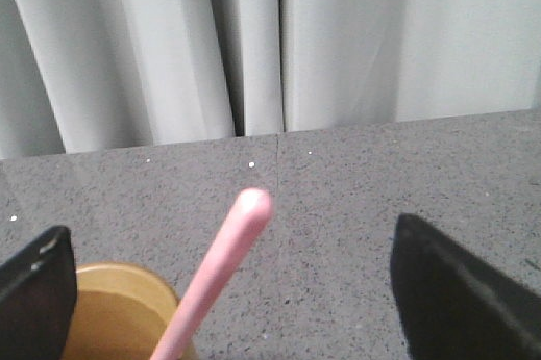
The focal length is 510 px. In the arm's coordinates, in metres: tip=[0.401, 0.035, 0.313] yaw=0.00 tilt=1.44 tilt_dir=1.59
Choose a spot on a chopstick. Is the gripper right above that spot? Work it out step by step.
Chopstick: pixel (213, 280)
Going straight down, the gripper lands at: (242, 258)
Gap right in the picture: about -0.011 m
Gap up in the picture: about 0.011 m (measured parallel to the ground, though from here the point appears below the landing spot)
Picture right, in the arm's axes = (cos(yaw), sin(yaw)) = (cos(0.00), sin(0.00)) = (1.000, 0.000)
Picture up, in the arm's axes = (-sin(yaw), cos(yaw)) = (0.000, 1.000)
Move = gap right * picture right + gap up * picture up = -0.011 * (1.000, 0.000) + 0.011 * (0.000, 1.000) = (-0.011, 0.011) m
Target = tip + move = (0.401, 0.035) + (-0.011, 0.011) = (0.390, 0.046) m
Distance to move = sqrt((-0.011)^2 + 0.011^2) = 0.016 m
Lined up (within 0.02 m)? 0.016 < 0.02, so yes
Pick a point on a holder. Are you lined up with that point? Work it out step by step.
Holder: pixel (119, 323)
Going straight down, the gripper lands at: (242, 258)
Gap right in the picture: about -0.072 m
Gap up in the picture: about 0.069 m (measured parallel to the ground, though from here the point appears below the landing spot)
Picture right, in the arm's axes = (cos(yaw), sin(yaw)) = (cos(0.00), sin(0.00)) = (1.000, 0.000)
Picture up, in the arm's axes = (-sin(yaw), cos(yaw)) = (0.000, 1.000)
Move = gap right * picture right + gap up * picture up = -0.072 * (1.000, 0.000) + 0.069 * (0.000, 1.000) = (-0.072, 0.069) m
Target = tip + move = (0.401, 0.035) + (-0.072, 0.069) = (0.329, 0.104) m
Distance to move = sqrt((-0.072)^2 + 0.069^2) = 0.100 m
Lined up (within 0.02 m)? 0.100 >= 0.02, so no
